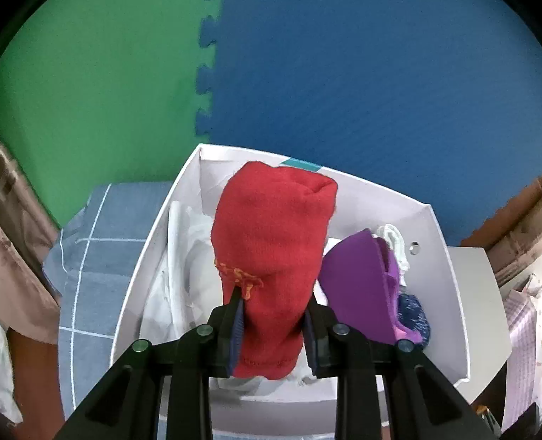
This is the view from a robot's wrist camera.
Q1. Find a rolled red underwear and give the pixel. If it isn't there, say "n/a".
A1. (275, 262)

Q2. Length of the straight line joining the point at (112, 201) and the open white box seen at (448, 286)? I need it in cm. Digits only. If it isn't there, say "n/a".
A2. 46.1

Q3. The point at (128, 190) is how far from the point at (414, 305)? I need it in cm. Digits only.
A3. 42.6

